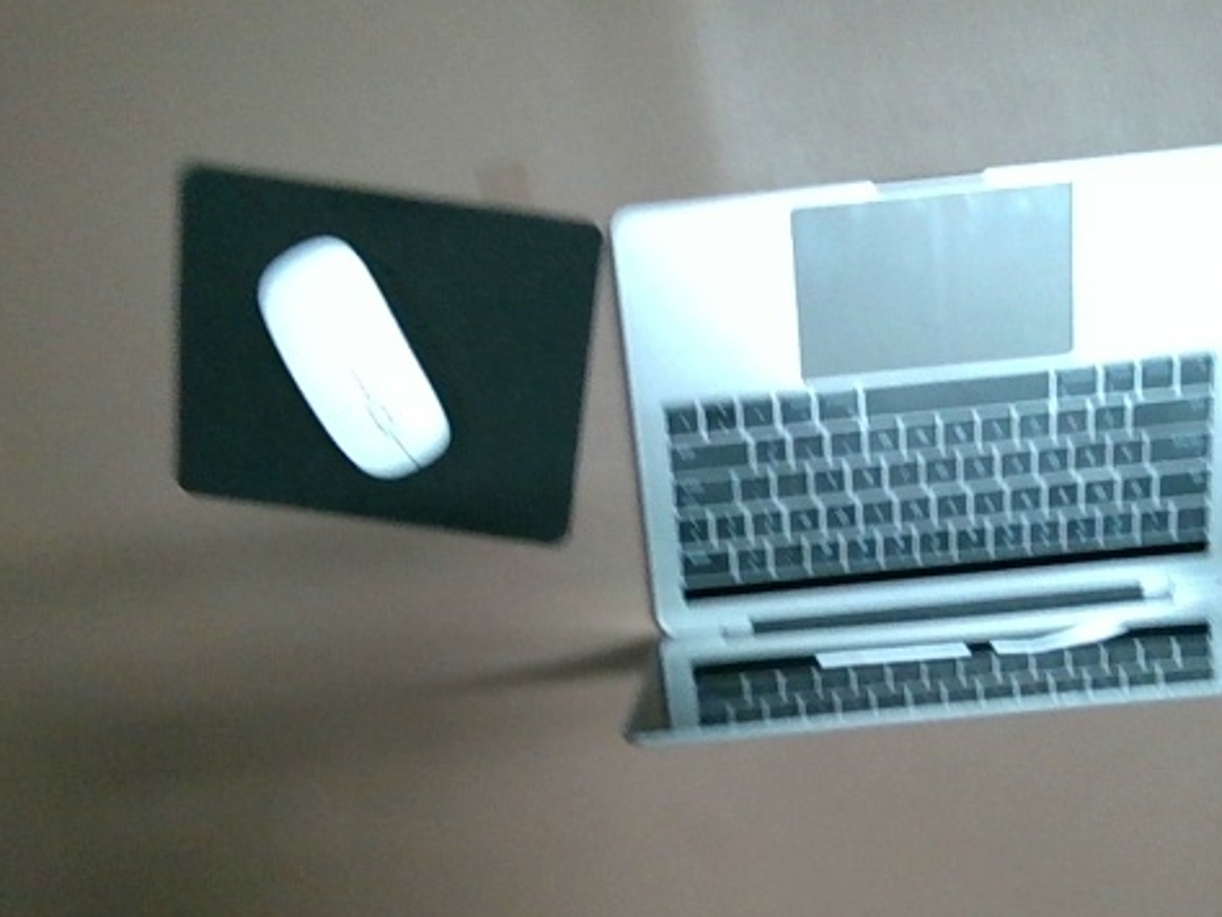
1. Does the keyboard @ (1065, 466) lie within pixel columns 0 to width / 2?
no
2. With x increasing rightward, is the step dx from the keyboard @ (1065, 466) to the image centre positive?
no
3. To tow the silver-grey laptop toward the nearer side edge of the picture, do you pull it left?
no
